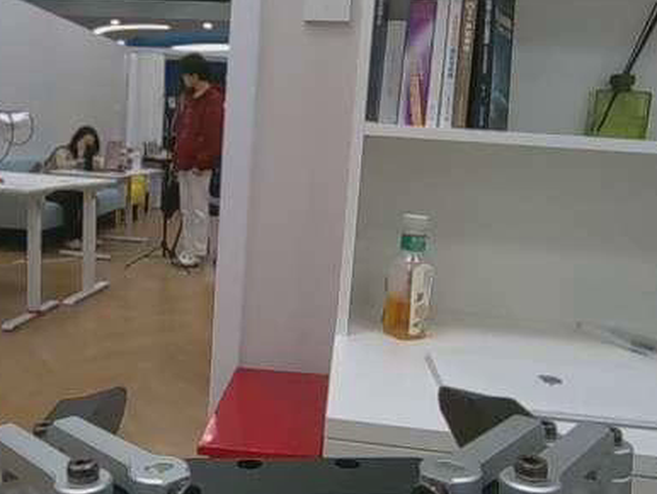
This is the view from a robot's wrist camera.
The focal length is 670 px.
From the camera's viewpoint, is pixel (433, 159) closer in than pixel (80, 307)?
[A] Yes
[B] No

A

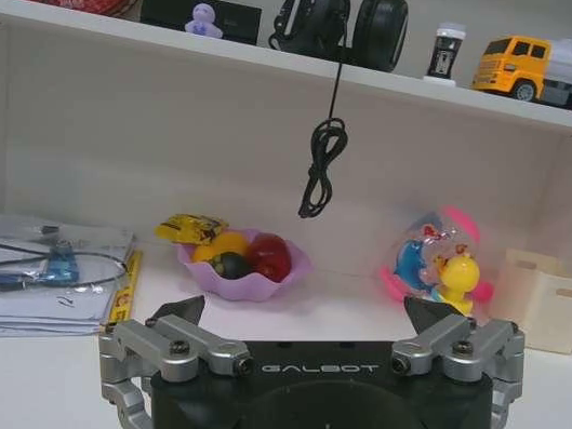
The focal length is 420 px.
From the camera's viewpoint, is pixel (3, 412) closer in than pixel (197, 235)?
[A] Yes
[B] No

A

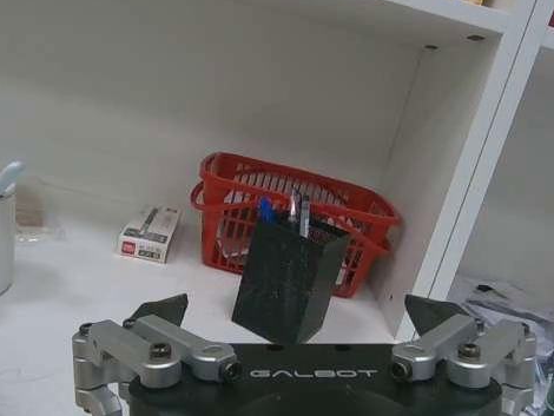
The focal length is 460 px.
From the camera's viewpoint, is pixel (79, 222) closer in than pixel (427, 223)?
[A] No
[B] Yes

A

